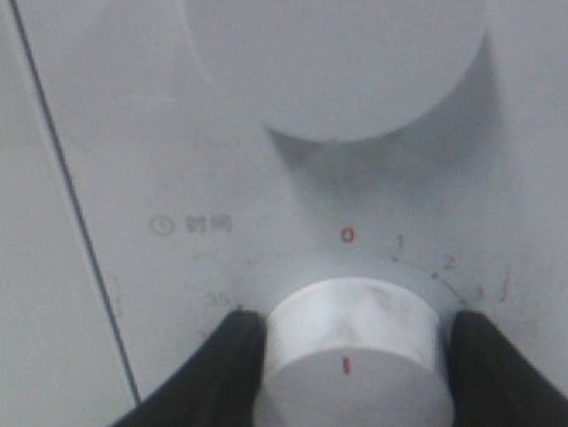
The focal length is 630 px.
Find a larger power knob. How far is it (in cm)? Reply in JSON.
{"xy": [335, 19], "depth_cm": 7.6}
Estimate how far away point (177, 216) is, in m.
0.109
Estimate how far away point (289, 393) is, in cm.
10.8
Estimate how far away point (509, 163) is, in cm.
10.4
